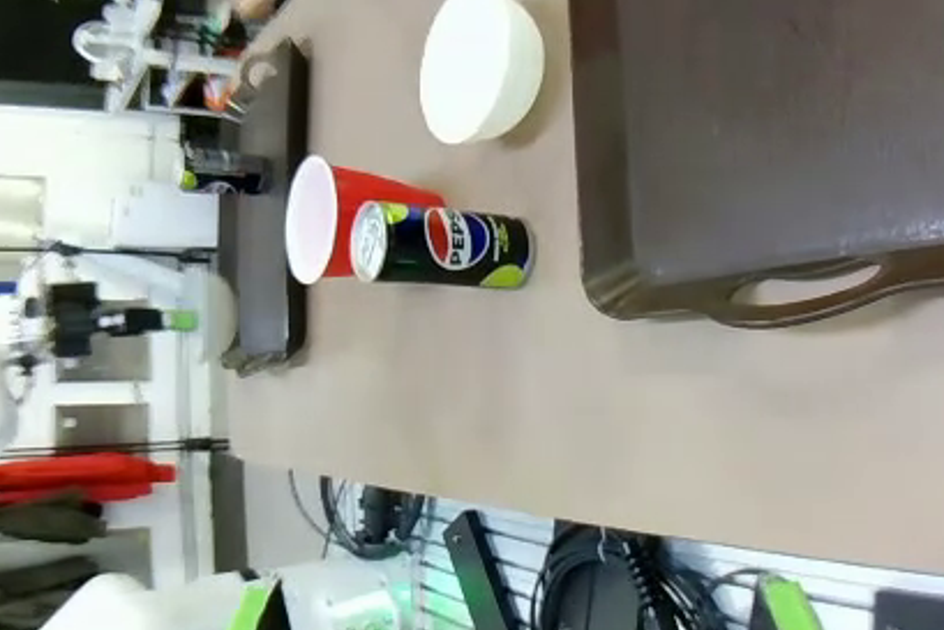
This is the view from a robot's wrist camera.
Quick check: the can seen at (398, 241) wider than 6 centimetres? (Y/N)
N

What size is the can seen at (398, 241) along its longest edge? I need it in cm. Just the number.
12.5

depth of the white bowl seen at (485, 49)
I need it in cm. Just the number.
53.0

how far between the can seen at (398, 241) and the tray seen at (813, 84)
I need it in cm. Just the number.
26.1

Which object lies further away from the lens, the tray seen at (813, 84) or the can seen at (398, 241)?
can

